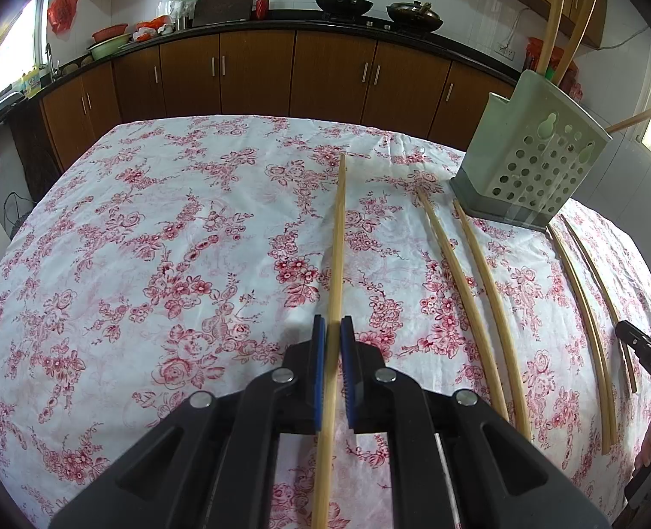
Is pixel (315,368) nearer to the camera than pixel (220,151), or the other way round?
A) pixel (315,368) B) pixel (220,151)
A) pixel (315,368)
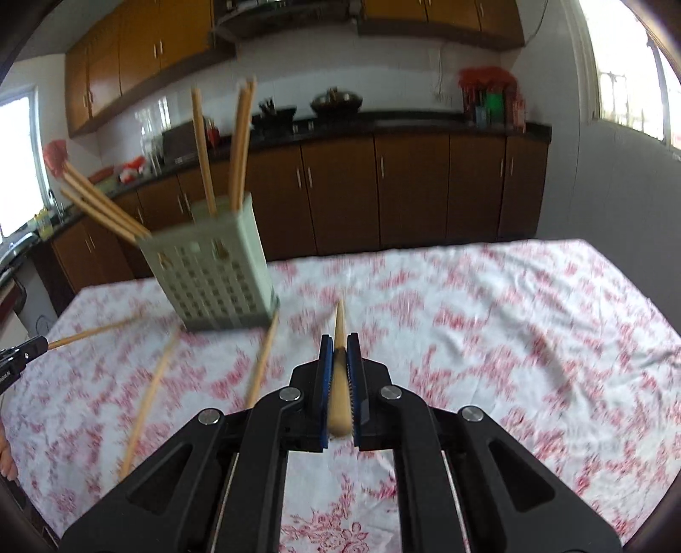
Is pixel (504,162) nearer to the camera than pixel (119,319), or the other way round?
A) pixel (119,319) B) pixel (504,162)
A) pixel (119,319)
